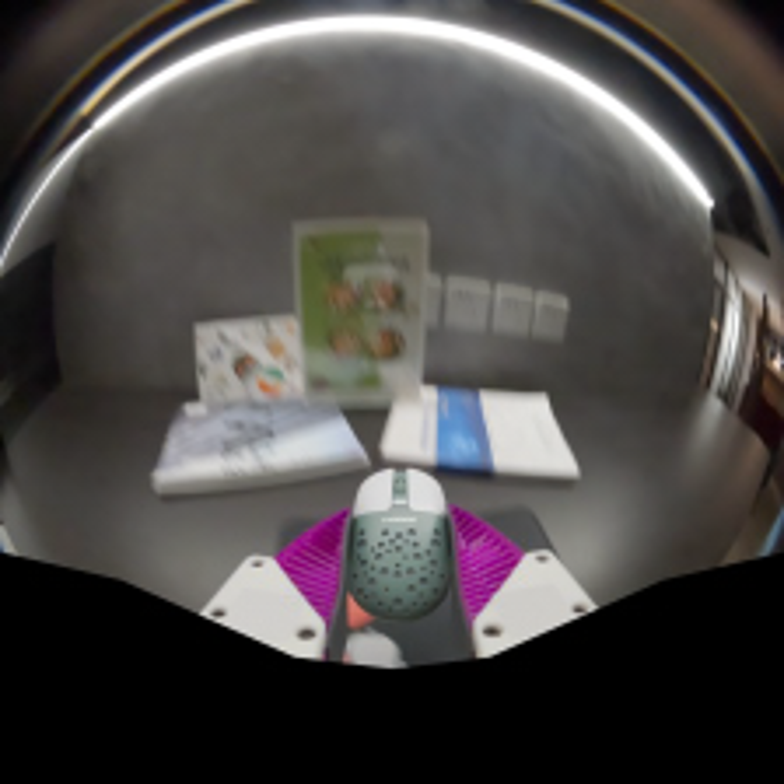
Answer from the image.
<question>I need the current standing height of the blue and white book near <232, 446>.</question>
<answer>0.8 inches.</answer>
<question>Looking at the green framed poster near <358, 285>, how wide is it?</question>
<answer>8.0 inches.</answer>
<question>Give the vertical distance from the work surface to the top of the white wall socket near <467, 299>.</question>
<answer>9.5 inches.</answer>
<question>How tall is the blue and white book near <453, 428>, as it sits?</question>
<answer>1.4 inches.</answer>
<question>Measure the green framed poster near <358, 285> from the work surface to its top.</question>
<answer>12.4 inches.</answer>
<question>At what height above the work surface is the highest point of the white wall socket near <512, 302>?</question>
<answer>9.3 inches.</answer>
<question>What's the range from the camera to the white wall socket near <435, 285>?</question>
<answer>21.8 inches.</answer>
